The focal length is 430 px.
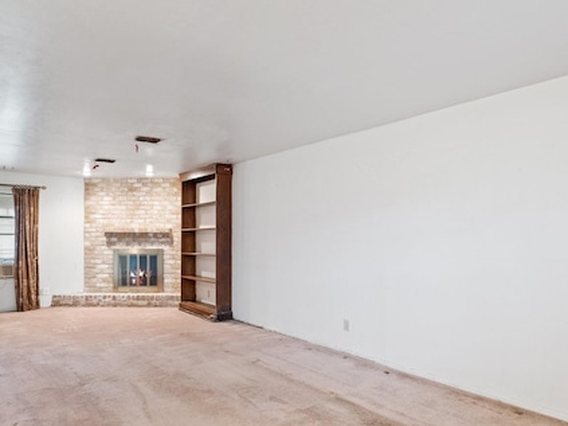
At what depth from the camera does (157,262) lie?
8.21 metres

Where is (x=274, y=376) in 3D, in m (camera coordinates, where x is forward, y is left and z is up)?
(3.87, 0.09, -1.52)

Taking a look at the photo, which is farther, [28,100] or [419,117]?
[419,117]

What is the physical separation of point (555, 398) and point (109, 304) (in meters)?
6.97

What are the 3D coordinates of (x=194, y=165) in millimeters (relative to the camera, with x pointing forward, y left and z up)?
(6745, 1437, 740)

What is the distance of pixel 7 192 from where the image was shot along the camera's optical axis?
7.21 meters

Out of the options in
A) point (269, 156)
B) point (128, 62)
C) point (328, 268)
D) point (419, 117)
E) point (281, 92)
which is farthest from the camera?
point (269, 156)

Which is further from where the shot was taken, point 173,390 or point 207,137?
point 207,137

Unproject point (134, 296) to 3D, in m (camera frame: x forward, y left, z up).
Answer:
(7.75, 2.78, -1.55)

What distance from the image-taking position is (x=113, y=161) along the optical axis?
245 inches

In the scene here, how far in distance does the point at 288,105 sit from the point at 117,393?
2804 mm

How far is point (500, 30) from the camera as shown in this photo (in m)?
2.44

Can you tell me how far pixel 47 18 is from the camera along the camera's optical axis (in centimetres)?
220

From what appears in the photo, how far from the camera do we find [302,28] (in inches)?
93.2

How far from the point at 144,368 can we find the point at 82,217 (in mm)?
4847

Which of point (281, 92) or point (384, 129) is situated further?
point (384, 129)

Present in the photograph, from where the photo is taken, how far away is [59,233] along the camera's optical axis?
7.71 m

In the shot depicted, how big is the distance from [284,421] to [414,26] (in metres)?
2.63

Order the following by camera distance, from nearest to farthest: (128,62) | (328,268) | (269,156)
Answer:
(128,62)
(328,268)
(269,156)

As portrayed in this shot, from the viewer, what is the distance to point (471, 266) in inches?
143

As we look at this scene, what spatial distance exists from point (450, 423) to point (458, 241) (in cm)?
150

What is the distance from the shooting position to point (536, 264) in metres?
3.25

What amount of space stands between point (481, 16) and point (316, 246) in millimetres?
3267
